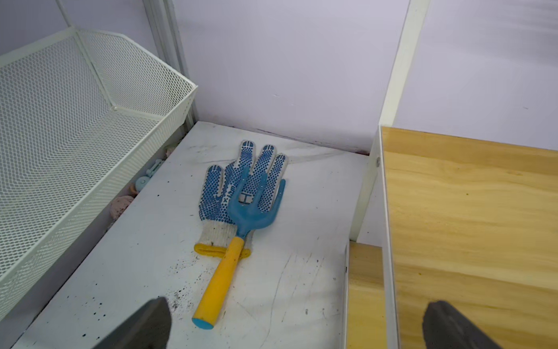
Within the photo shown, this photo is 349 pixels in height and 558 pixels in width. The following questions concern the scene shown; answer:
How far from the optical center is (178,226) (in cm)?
40.8

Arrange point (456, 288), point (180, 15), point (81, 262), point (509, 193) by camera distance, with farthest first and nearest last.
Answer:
1. point (180, 15)
2. point (81, 262)
3. point (509, 193)
4. point (456, 288)

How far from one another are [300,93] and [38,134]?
0.343 metres

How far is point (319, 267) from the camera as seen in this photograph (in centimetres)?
36.0

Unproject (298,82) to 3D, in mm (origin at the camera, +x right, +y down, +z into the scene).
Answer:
(35, -146, 450)

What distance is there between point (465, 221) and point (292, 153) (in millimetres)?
365

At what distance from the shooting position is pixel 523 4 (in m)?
0.281

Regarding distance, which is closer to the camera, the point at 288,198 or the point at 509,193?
the point at 509,193

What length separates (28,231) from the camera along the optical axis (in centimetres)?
25.9

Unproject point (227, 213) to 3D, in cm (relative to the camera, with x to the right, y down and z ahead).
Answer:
(-7.3, 5.3, 40.1)

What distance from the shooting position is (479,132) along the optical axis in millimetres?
392

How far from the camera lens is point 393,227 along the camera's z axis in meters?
0.153

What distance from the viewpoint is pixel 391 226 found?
0.154 meters

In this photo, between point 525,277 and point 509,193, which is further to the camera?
point 509,193

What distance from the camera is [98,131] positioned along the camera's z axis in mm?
345

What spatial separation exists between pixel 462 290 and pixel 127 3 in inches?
19.78

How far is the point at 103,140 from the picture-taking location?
1.100 feet

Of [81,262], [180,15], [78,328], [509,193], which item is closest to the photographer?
[509,193]

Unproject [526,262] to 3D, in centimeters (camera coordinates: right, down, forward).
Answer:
(13.5, 4.5, 13.6)

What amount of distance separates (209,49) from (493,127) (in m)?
0.476

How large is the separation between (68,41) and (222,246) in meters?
0.281

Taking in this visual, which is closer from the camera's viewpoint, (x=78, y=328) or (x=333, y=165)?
(x=78, y=328)

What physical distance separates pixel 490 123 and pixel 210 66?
470 mm
